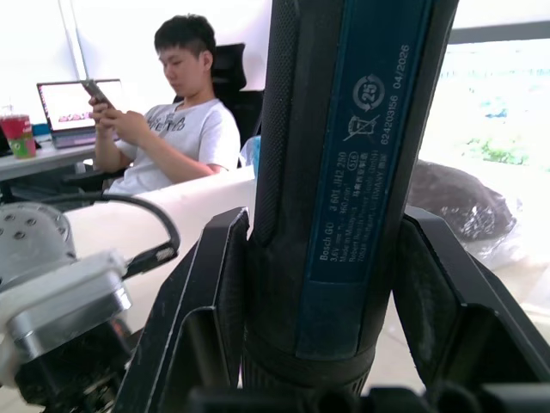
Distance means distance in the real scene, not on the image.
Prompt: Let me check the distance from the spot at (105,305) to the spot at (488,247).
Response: The distance is about 354 mm.

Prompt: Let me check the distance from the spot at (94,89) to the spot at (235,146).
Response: The distance is about 384 mm.

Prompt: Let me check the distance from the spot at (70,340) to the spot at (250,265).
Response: The distance is about 109 mm.

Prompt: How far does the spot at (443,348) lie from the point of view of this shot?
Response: I'd estimate 61 mm.

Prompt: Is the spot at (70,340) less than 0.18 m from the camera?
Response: Yep

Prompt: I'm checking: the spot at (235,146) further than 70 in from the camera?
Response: Nope

